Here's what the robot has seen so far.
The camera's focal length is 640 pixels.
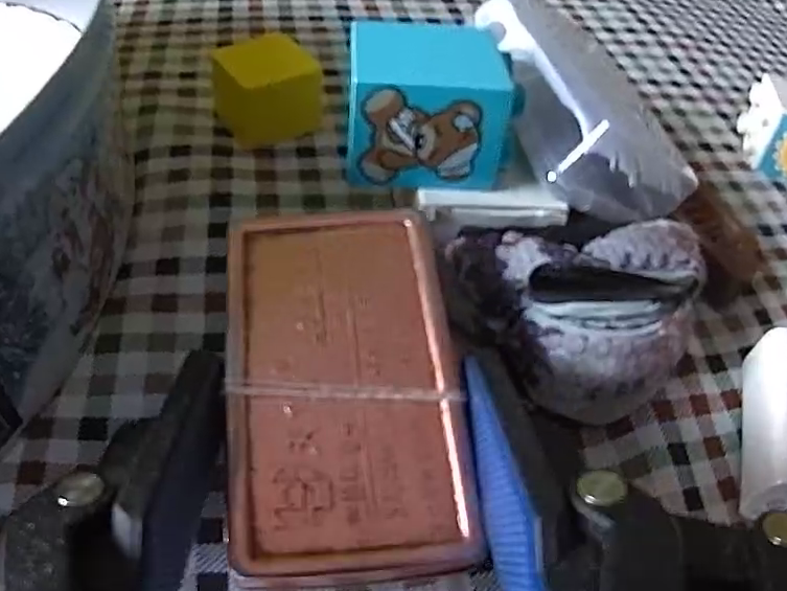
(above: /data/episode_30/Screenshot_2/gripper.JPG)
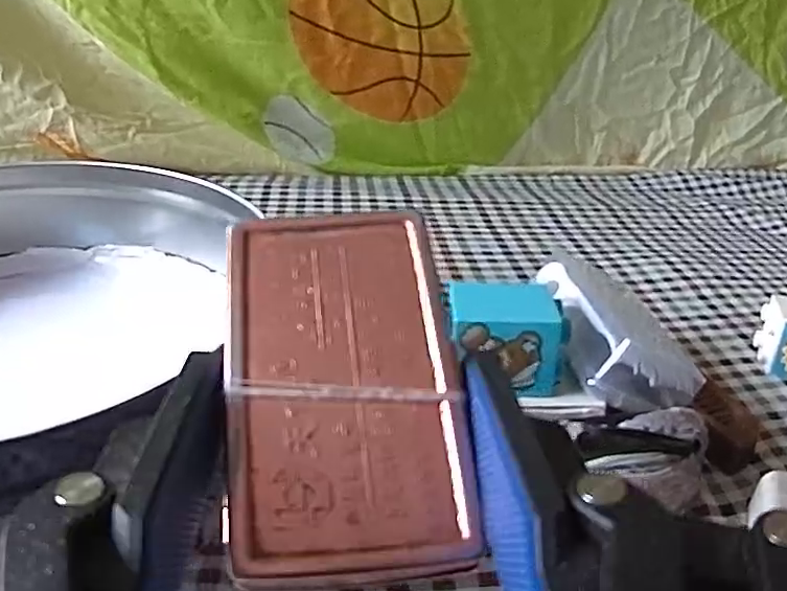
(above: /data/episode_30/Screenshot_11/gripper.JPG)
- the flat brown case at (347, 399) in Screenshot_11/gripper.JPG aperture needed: 41 mm.
